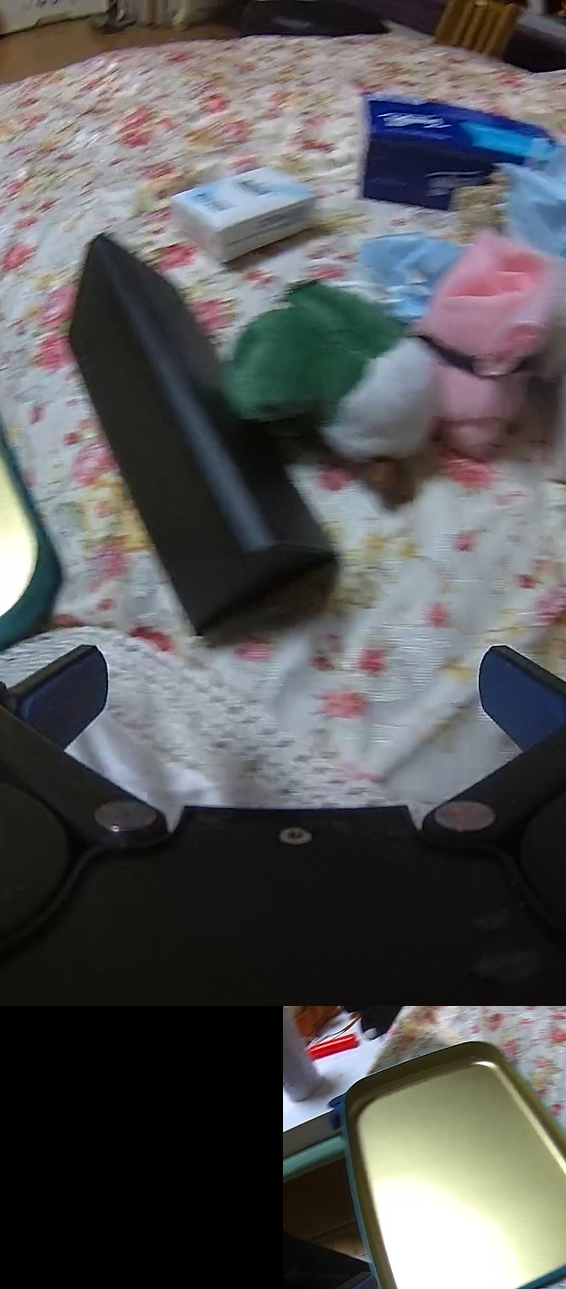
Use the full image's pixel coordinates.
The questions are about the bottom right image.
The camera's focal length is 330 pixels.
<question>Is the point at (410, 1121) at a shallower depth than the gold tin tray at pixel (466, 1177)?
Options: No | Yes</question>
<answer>No</answer>
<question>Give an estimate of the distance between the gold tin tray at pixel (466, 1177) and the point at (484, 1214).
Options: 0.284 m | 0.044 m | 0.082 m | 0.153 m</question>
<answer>0.044 m</answer>
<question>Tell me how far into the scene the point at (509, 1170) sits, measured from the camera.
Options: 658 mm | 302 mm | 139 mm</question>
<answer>302 mm</answer>
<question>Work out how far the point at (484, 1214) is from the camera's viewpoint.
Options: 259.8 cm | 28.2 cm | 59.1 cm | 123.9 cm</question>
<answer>28.2 cm</answer>
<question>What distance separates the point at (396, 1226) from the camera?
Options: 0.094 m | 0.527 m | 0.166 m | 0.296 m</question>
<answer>0.296 m</answer>
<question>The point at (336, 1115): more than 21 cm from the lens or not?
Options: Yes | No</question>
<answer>Yes</answer>
